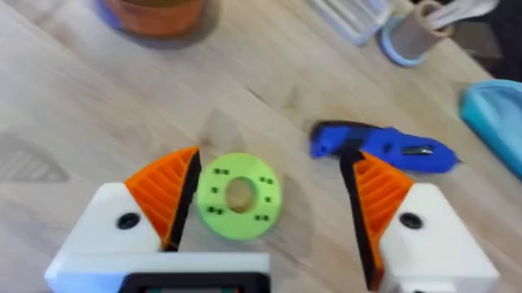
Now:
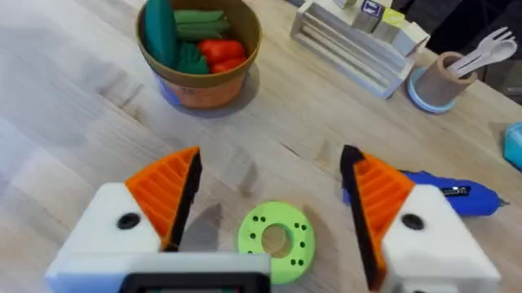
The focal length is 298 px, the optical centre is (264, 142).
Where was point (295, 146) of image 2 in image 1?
[262, 91]
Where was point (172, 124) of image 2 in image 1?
[112, 53]
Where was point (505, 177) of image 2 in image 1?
[458, 135]
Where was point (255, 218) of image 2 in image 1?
[217, 171]
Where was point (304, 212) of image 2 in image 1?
[270, 165]
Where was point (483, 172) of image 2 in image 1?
[441, 129]
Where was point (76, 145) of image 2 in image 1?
out of view
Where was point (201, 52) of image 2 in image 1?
out of view
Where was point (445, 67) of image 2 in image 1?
[424, 15]
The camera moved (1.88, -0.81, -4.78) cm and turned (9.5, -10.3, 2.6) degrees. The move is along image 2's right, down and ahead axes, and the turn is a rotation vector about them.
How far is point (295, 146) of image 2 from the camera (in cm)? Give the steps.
Same point in image 1: (262, 91)
Lens distortion: small
Corrected for the turn = (262, 91) rotated by (-9.5, 10.3, -2.6) degrees = (315, 140)
Shift in x = 315 - 295 = 20 px
Pixels from centre = 315 - 264 = 51 px
Depth = (focal length * move right - pixels from centre * move ahead) / shift = (298 * 1.88 - 51 * (-4.78)) / 20 = (560.24 - (-243.78)) / 20 = 804.02 / 20 = 40.2 cm
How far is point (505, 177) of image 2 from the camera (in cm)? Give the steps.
Same point in image 1: (458, 135)
Lens distortion: small
Corrected for the turn = (458, 135) rotated by (-9.5, 10.3, -2.6) degrees = (548, 176)
Shift in x = 548 - 505 = 43 px
Pixels from centre = 548 - 264 = 284 px
Depth = (focal length * move right - pixels from centre * move ahead) / shift = (298 * 1.88 - 284 * (-4.78)) / 43 = (560.24 - (-1357.52)) / 43 = 1917.76 / 43 = 44.6 cm
